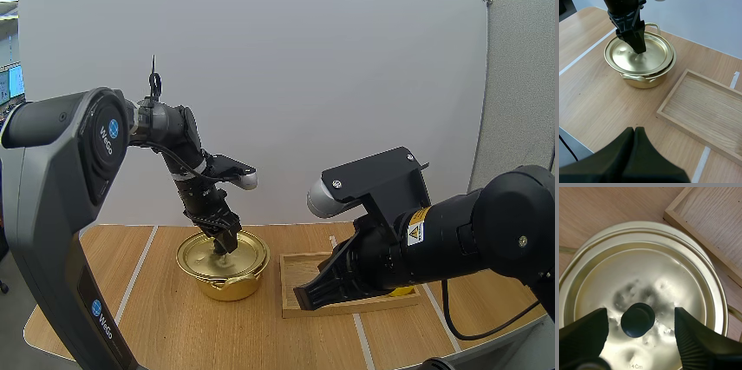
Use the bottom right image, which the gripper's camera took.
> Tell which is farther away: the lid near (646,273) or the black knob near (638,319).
The lid.
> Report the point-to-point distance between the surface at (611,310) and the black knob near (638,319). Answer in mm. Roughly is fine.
45mm.
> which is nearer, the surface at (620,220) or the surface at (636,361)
The surface at (636,361).
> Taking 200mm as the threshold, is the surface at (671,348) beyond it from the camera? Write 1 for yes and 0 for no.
0
